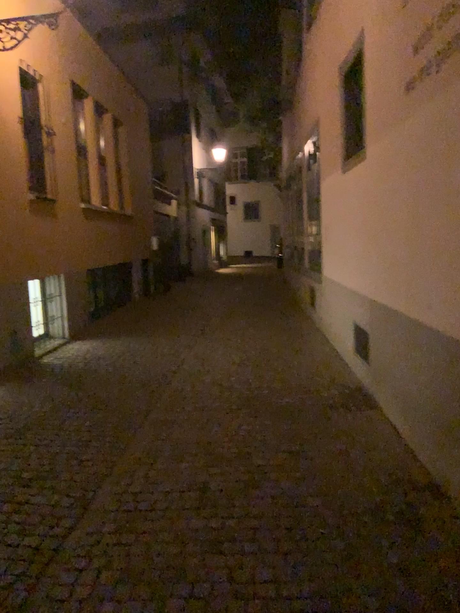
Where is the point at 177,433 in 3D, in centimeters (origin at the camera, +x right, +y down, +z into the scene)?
(-41, 107, 405)

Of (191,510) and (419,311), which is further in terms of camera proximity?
(419,311)

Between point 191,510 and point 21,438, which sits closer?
point 191,510

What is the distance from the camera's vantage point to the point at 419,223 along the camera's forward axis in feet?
10.5

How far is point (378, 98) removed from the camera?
13.1ft

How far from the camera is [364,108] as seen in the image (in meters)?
4.43

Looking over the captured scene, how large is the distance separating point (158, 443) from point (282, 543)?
159cm

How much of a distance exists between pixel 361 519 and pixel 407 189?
6.98 feet

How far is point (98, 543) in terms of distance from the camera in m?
2.62

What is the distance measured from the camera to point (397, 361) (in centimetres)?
390

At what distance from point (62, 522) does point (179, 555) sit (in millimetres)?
775

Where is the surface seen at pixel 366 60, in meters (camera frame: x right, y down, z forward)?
(1.18, -2.06, 4.34)

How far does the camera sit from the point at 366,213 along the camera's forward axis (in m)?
4.62

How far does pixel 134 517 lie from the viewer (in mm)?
2852

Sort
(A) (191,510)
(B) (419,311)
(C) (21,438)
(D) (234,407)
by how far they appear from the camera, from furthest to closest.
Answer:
1. (D) (234,407)
2. (C) (21,438)
3. (B) (419,311)
4. (A) (191,510)

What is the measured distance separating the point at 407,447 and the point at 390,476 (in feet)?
1.56

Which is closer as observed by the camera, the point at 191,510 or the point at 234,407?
the point at 191,510

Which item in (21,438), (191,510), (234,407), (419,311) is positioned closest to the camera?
(191,510)

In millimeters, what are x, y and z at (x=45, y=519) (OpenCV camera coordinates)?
(-1036, 1242, 2865)

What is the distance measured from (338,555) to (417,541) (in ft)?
1.31

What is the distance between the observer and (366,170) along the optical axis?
14.7ft

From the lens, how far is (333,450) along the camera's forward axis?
11.5 feet

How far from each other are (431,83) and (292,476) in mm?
2479
